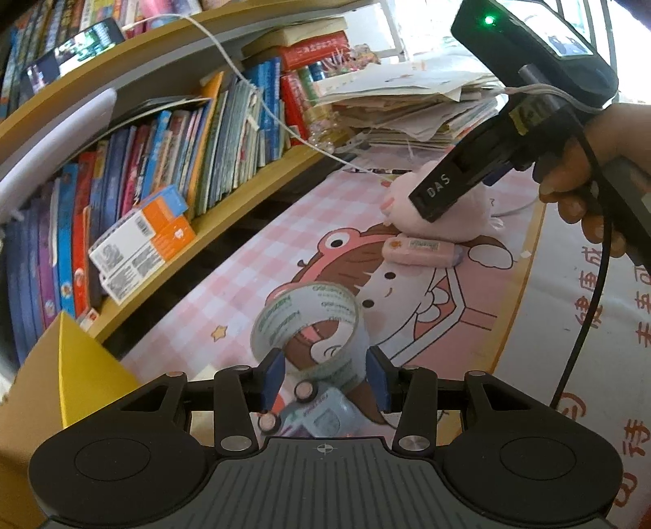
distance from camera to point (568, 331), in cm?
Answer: 17.2 centimeters
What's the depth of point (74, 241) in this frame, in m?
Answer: 0.300 meters
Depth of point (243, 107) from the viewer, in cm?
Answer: 42.6 centimeters
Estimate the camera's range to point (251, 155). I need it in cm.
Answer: 46.7 centimeters
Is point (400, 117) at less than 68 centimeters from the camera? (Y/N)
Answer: Y
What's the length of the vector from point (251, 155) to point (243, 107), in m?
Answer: 0.084 meters
